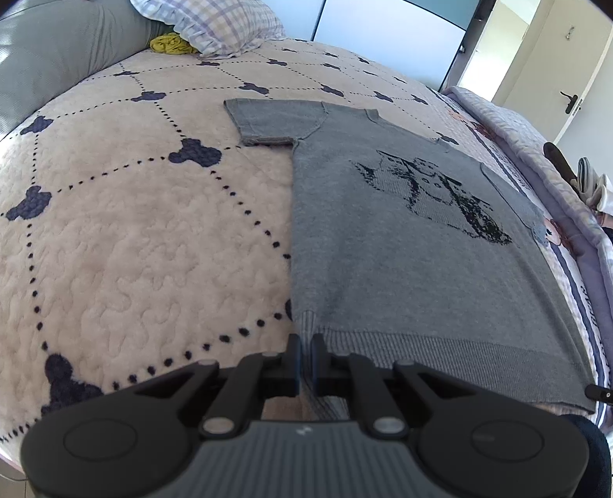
Q: From the camera's point of view, is the surface at (434, 96) more than 2000 millimetres away? Return a boolean.
A: False
Q: The surface at (215, 312) nearer to the lens than the surface at (210, 243)? Return a boolean.
A: True
Q: For this image, determine the depth of the surface at (287, 222). [mm]
A: 264
Q: The surface at (387, 401) closer than the surface at (296, 169)? Return a boolean.
A: True
Q: Need depth of the surface at (304, 254) from the camera. [mm]
A: 224
Q: Estimate the distance that separates the surface at (387, 401) and the surface at (210, 243). [mm]
A: 191
Q: What's the 3D distance the surface at (287, 222) to the surface at (434, 96), in mm?
A: 1130
Q: Distance from the surface at (215, 312) to the surface at (304, 254), in mm?
A: 80
